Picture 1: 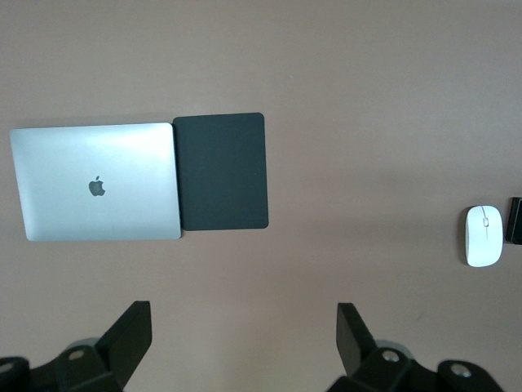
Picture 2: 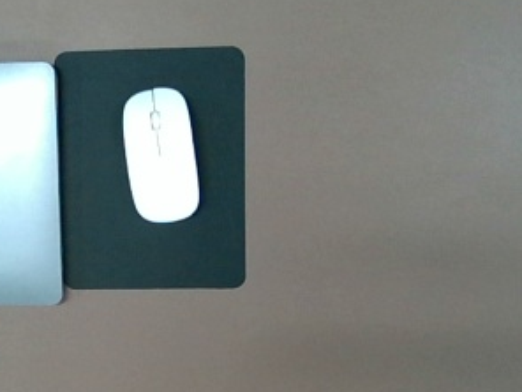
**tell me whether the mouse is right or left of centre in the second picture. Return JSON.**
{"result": "left"}

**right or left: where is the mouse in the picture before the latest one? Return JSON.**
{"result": "right"}

